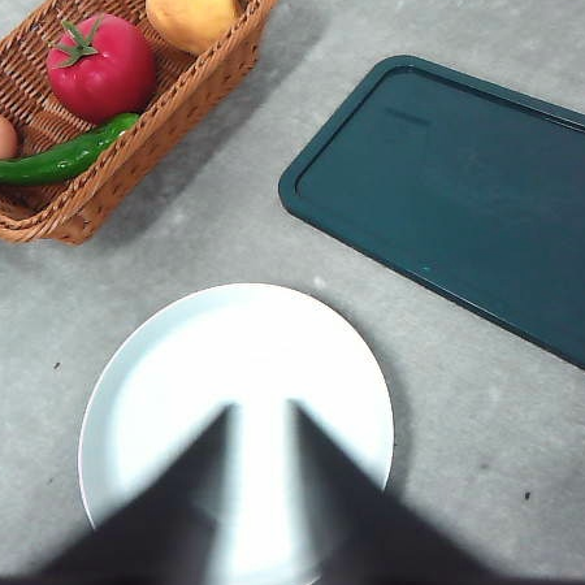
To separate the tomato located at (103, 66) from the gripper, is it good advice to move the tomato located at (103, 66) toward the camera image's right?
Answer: no
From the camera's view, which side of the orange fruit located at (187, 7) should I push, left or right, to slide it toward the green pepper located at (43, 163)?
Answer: right
